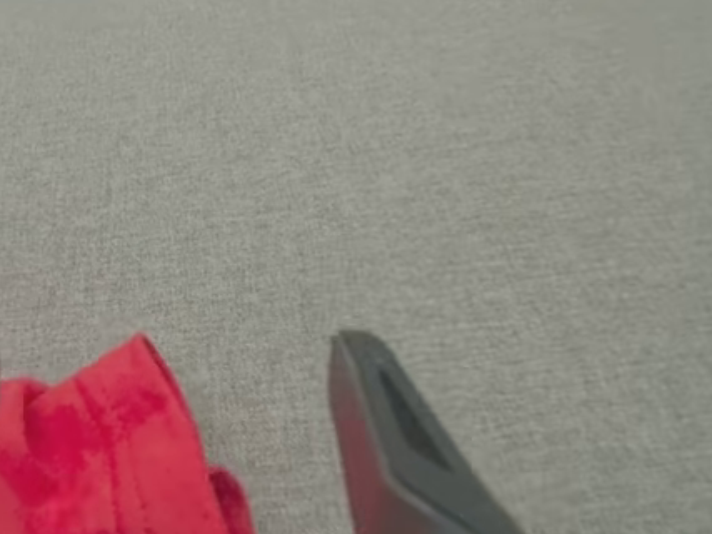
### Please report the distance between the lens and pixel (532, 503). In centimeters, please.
About 16.8 centimeters.

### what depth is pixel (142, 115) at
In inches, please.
About 10.4 inches.

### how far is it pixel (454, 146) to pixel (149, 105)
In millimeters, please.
About 99 millimeters.

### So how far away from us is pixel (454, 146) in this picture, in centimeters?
About 24.9 centimeters.

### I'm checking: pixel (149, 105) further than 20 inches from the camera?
No.

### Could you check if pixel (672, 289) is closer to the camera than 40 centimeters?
Yes.

